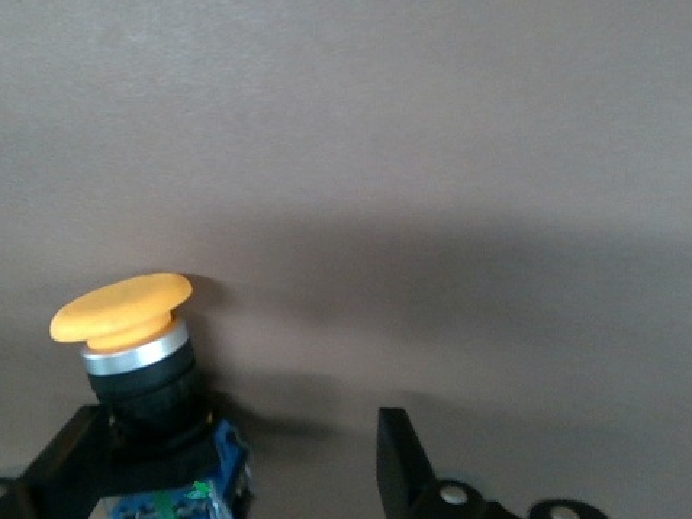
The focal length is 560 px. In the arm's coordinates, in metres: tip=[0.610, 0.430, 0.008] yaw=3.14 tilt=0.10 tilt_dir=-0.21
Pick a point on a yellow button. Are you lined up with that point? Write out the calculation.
Yellow button: pixel (125, 315)
Going straight down, the gripper lands at: (253, 411)
Gap right in the picture ≈ -0.030 m
Gap up in the picture ≈ 0.037 m
Picture right, in the arm's axes = (cos(yaw), sin(yaw)) = (cos(3.14), sin(3.14)) = (-1.000, 0.002)
Picture up, in the arm's axes = (-sin(yaw), cos(yaw)) = (-0.002, -1.000)
Move = gap right · picture right + gap up · picture up = -0.030 · (-1.000, 0.002) + 0.037 · (-0.002, -1.000) = (0.030, -0.037) m
Goal = tip + move = (0.610, 0.430) + (0.030, -0.037) = (0.640, 0.393) m
Distance to move = √(0.030² + (-0.037)²) = 0.048 m
Lined up (within 0.02 m)? 0.048 ≥ 0.02, so no
